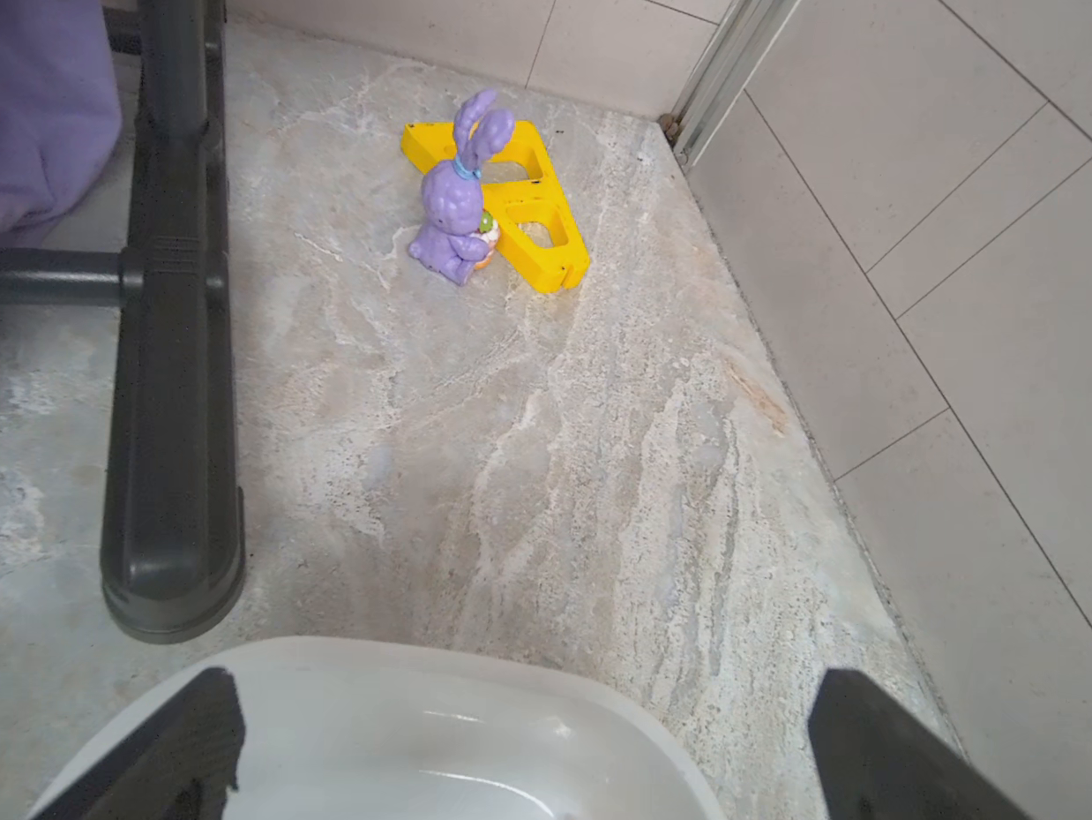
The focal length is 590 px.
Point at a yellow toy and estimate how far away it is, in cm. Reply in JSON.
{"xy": [552, 267], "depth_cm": 34.1}
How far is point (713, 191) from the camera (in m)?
0.531
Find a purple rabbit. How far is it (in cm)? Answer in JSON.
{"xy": [452, 249], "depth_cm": 31.1}
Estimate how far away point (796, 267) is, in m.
0.445
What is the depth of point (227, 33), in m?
0.384
